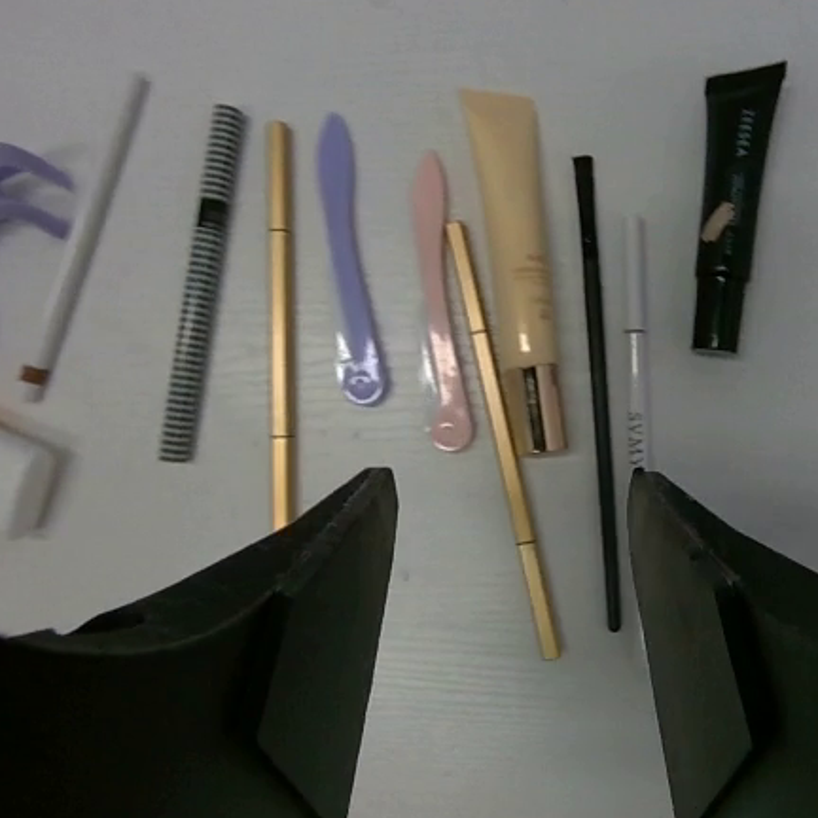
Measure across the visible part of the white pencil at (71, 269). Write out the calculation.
Physical size: about 12.7 cm
Opposite edges: (26, 400), (140, 75)
Size in pixels = sqrt((140 - 26)^2 + (400 - 75)^2) = 344 px
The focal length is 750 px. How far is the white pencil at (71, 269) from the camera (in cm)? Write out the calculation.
Depth = focal length * physical size / size in pixels = 750 * 12.7 / 344 = 27.7 cm
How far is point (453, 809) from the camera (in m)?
0.251
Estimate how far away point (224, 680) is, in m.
0.068
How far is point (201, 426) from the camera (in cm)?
26.5
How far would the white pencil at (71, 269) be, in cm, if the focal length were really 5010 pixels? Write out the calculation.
Depth = focal length * physical size / size in pixels = 5010 * 12.7 / 344 = 185.0 cm
